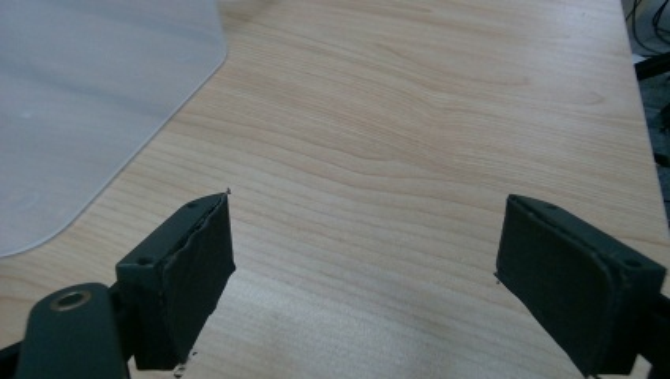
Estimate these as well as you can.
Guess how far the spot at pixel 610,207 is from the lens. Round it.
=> 17 cm
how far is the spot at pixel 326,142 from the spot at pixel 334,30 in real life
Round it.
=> 10 cm
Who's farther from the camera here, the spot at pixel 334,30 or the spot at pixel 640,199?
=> The spot at pixel 334,30
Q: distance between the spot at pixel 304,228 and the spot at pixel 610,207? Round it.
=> 15 cm
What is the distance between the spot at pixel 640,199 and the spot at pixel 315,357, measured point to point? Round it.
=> 17 cm
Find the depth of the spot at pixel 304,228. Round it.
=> 15 cm
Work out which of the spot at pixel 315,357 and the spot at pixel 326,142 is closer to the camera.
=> The spot at pixel 315,357
